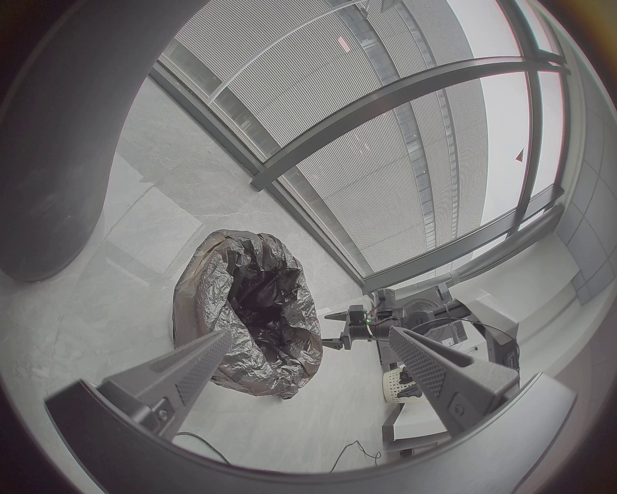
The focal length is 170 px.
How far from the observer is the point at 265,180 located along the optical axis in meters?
0.740

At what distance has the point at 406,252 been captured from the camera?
139.0 cm

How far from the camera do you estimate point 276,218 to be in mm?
833

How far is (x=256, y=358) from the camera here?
0.164 meters

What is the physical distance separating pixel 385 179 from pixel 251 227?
2.547 feet

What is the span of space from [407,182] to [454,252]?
939 millimetres

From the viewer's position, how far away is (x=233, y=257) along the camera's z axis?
0.662 ft

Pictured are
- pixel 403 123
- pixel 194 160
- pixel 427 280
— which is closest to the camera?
pixel 194 160

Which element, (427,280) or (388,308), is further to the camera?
(427,280)

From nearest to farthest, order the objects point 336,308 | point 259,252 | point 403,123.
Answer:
point 259,252, point 403,123, point 336,308

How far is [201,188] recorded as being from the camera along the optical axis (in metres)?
0.480

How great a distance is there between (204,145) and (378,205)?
100.7cm

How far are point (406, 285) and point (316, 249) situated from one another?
1.214 metres

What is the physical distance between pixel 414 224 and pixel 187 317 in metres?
1.385

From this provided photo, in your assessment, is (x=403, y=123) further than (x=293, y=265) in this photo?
Yes

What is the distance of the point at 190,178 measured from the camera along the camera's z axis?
450mm

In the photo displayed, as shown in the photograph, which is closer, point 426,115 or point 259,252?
point 259,252

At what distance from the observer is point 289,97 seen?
57.6 centimetres

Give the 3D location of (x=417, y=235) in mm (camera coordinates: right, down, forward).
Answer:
(886, -101, 1226)

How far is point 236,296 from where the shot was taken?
0.924ft

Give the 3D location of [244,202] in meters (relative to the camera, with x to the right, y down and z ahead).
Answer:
(-0.274, -0.190, 0.658)

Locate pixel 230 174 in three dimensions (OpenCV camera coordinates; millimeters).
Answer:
(-343, -316, 641)

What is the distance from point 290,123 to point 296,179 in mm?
303
